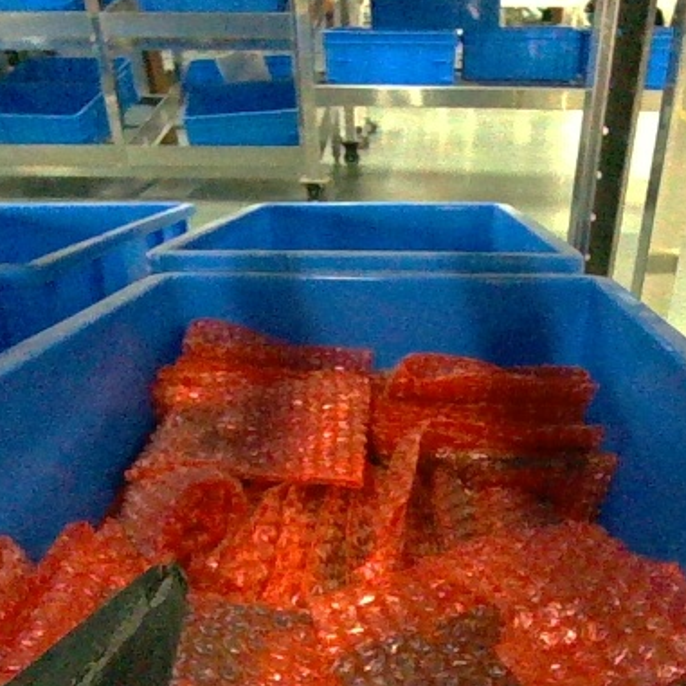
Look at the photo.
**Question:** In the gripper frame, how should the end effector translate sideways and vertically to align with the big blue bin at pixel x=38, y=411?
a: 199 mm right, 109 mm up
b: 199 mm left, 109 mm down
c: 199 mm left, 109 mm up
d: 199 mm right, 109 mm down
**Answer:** b: 199 mm left, 109 mm down

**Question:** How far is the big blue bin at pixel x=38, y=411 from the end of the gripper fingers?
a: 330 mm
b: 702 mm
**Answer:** a: 330 mm

